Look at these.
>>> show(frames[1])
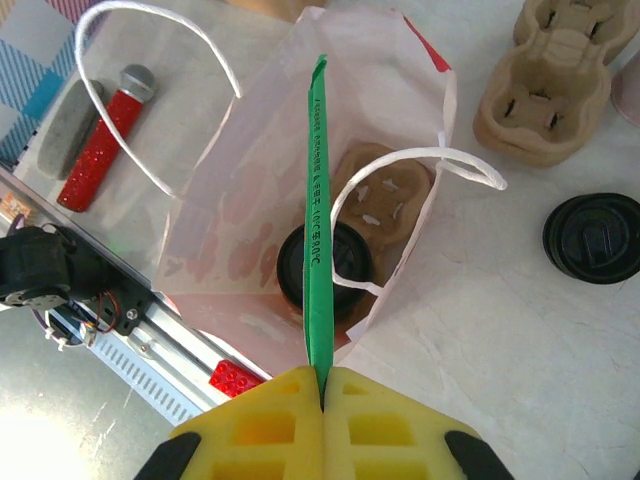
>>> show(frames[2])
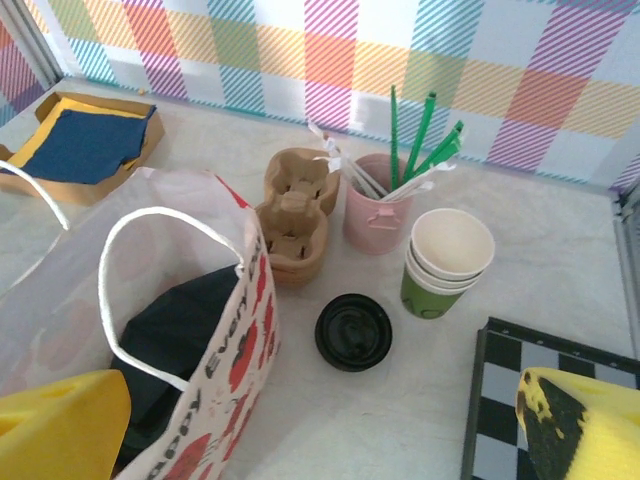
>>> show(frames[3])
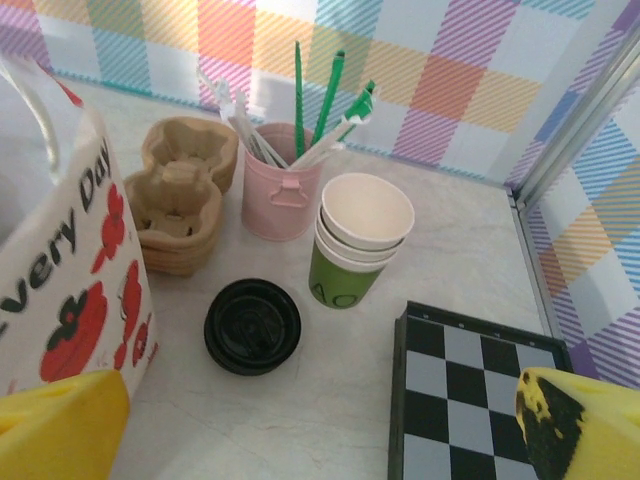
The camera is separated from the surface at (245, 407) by 0.36 m.
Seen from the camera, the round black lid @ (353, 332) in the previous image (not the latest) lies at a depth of 0.48 m.
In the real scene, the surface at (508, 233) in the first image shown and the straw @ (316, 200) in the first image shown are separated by 0.38 m, point to point.
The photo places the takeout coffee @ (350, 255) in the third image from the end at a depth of 0.36 m.
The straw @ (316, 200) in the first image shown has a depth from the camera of 0.13 m.
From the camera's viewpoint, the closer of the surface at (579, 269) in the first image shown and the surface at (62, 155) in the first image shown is the surface at (579, 269) in the first image shown.
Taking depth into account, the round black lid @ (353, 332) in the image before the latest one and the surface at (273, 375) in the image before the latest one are 0.11 m apart.
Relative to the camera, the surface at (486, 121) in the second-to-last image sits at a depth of 0.66 m.
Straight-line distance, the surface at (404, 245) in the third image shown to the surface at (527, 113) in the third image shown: 0.31 m.
